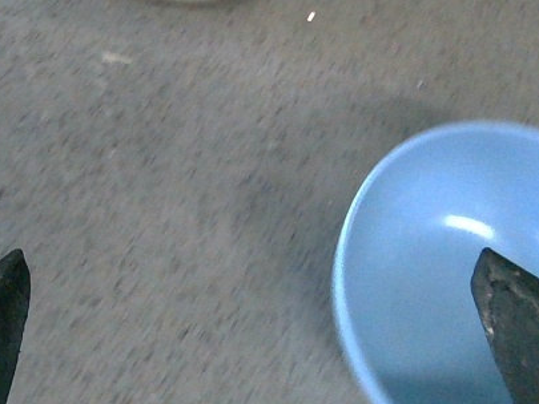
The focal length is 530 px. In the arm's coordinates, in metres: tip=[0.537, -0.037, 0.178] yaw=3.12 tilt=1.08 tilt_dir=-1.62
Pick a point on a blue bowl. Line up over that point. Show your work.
Blue bowl: at (465, 188)
Spot straight below the gripper: (188, 383)
Error right in the picture ≈ 0.118 m
Error up in the picture ≈ 0.079 m
Picture right, in the arm's axes = (cos(yaw), sin(yaw)) = (cos(3.12), sin(3.12)) = (-1.000, 0.022)
Picture up, in the arm's axes = (-sin(yaw), cos(yaw)) = (-0.022, -1.000)
Move = error right × picture right + error up × picture up = 0.118 × (-1.000, 0.022) + 0.079 × (-0.022, -1.000) = (-0.120, -0.076) m
Goal = tip + move = (0.537, -0.037) + (-0.120, -0.076) = (0.417, -0.113) m
Length of the move = √((-0.120)² + (-0.076)²) = 0.142 m
Lined up before the move (within 0.02 m)? 0.142 ≥ 0.02, so no
